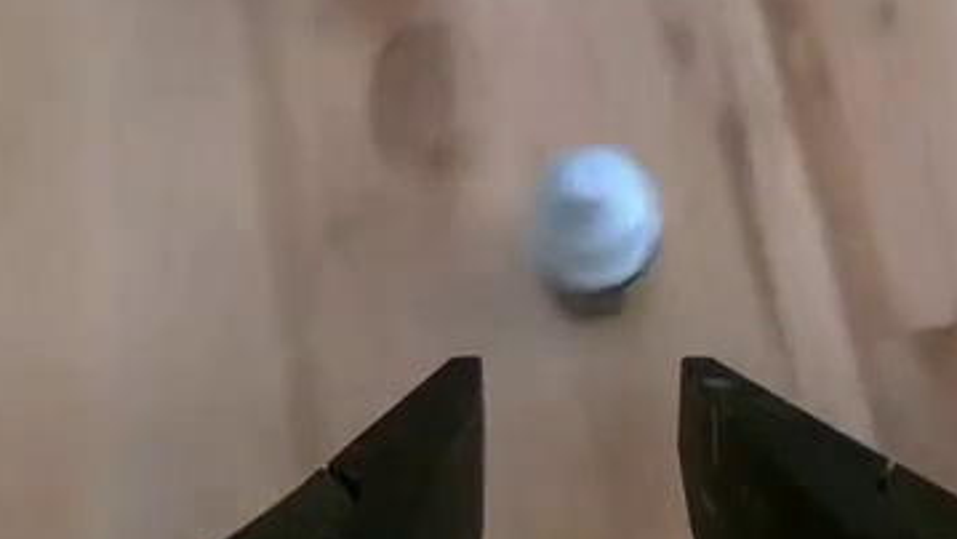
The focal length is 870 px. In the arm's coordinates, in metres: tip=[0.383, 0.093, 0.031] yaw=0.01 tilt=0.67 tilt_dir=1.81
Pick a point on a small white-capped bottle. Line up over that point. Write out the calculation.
Small white-capped bottle: at (595, 222)
Going straight down, the gripper lands at: (608, 415)
Error right in the image ~ 0.002 m
Error up in the image ~ 0.020 m
Image right, in the arm's axes = (cos(yaw), sin(yaw)) = (cos(0.01), sin(0.01)) = (1.000, 0.010)
Image up, in the arm's axes = (-sin(yaw), cos(yaw)) = (-0.010, 1.000)
Move = error right * image right + error up * image up = 0.002 * (1.000, 0.010) + 0.020 * (-0.010, 1.000) = (0.002, 0.020) m
New position = tip + move = (0.383, 0.093) + (0.002, 0.020) = (0.385, 0.113) m
Distance to move = sqrt(0.002**2 + 0.020**2) = 0.02010 m
Lined up before moving (within 0.02 m)? 0.02010 >= 0.02, so no
